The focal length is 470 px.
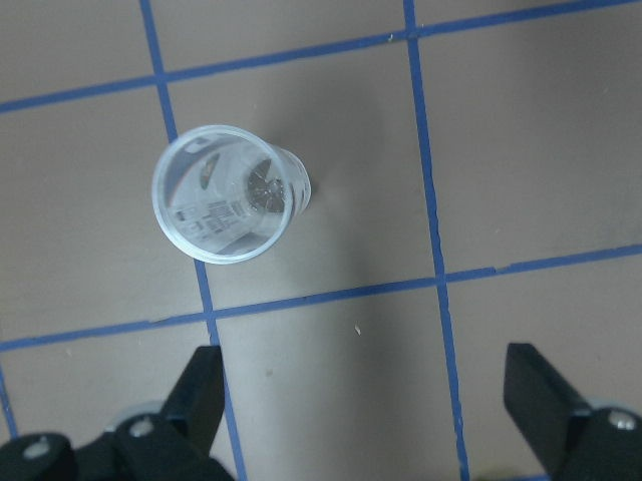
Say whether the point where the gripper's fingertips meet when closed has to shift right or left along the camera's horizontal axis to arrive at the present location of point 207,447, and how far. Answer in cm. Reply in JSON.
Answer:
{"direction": "left", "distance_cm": 4.3}

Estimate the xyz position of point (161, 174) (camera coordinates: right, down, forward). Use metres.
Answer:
(-0.094, -0.036, 0.262)

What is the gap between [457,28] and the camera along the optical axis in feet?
1.417

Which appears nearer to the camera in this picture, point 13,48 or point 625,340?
point 13,48

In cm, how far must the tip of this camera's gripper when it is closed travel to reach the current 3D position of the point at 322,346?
33.2

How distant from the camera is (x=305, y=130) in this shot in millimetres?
449

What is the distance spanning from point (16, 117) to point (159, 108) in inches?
5.56

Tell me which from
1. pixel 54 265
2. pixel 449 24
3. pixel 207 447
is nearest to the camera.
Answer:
pixel 207 447

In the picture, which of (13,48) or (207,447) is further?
(13,48)

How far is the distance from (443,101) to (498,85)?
0.052m

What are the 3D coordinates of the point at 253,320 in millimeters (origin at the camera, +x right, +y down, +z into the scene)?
(-78, 83, 479)

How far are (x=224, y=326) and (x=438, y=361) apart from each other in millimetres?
223

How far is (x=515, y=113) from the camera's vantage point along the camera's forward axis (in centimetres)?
44.2

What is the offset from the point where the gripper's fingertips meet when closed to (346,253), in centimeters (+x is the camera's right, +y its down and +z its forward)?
(0.6, -2.5, 30.7)

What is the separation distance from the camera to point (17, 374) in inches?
19.49

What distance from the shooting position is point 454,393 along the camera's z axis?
48.8 centimetres

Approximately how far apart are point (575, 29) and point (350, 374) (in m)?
0.395

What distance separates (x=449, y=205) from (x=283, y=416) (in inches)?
10.95

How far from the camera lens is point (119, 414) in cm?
50.0

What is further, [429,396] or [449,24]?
[429,396]

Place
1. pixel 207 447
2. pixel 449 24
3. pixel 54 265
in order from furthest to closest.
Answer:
pixel 54 265 → pixel 449 24 → pixel 207 447

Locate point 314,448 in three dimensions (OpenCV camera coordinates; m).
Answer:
(-0.016, 0.224, 0.501)

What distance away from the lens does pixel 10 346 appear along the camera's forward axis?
49.0 cm

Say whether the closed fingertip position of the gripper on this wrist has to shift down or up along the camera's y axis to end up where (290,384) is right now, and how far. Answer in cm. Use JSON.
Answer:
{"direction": "down", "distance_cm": 11.3}

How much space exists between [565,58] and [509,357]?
39.3 centimetres

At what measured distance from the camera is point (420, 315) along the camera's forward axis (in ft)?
1.558

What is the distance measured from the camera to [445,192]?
455 millimetres
